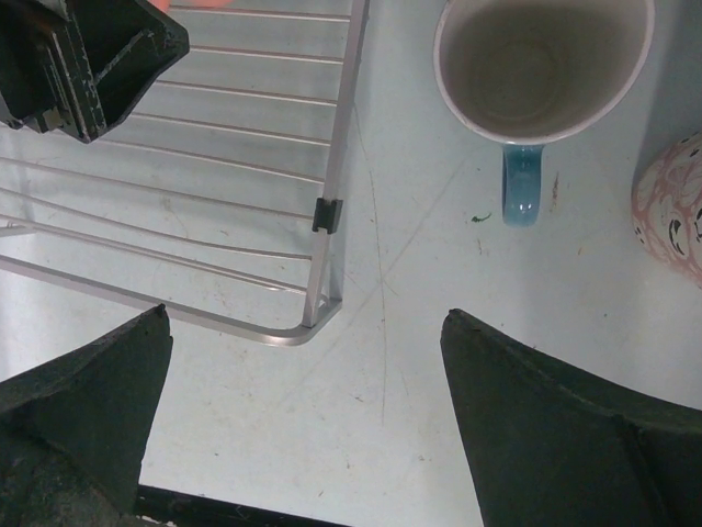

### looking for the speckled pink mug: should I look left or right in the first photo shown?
right

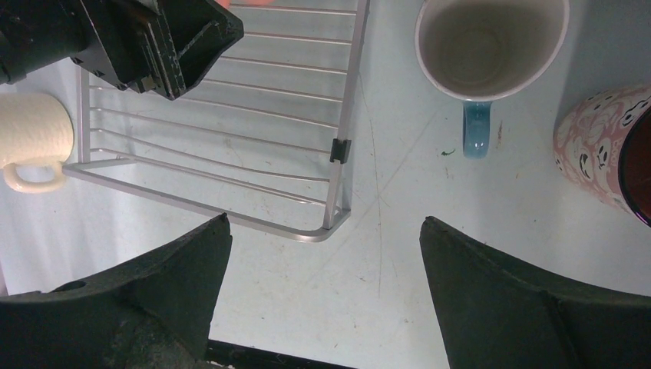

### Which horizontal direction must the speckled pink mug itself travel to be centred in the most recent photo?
left

